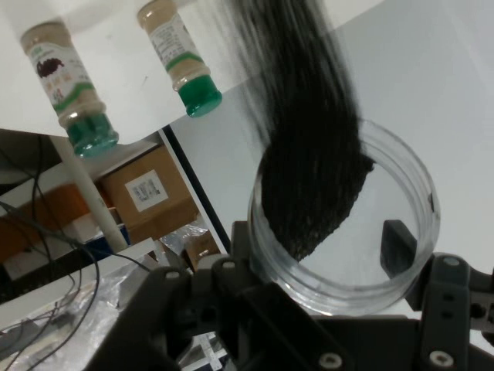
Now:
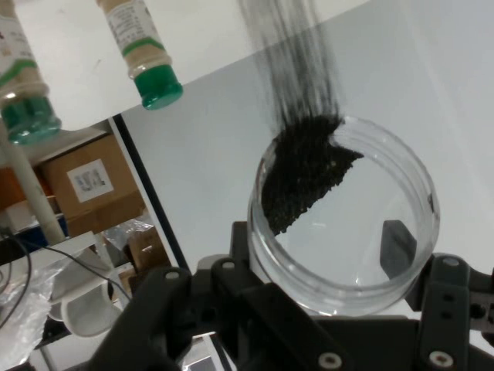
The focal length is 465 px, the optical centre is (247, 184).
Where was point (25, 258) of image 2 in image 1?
[94, 265]
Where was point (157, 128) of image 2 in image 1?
[204, 136]
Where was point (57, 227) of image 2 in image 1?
[120, 236]
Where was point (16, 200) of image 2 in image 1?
[81, 213]
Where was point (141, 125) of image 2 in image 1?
[189, 134]
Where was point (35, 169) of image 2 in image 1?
[96, 183]
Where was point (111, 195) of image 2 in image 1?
[166, 203]
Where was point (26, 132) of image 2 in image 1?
[89, 145]
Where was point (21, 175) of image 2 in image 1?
[84, 190]
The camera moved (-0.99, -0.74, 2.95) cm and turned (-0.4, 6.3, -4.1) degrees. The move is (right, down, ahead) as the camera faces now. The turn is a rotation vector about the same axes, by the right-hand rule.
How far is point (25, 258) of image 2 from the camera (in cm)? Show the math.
Same point in image 1: (94, 265)
Lens distortion: small
Without the rotation = (94, 265) rotated by (0.4, -6.3, 4.1) degrees = (30, 252)
Disparity in y = 252 − 258 = -6 px, too small to triangulate
Depth ≈ 87.5 cm
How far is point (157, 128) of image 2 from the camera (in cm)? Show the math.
Same point in image 1: (204, 136)
Lens distortion: small
Without the rotation = (204, 136) rotated by (0.4, -6.3, 4.1) degrees = (155, 127)
Disparity in x = 155 − 157 = -2 px, too small to triangulate
Depth ≈ 97.9 cm
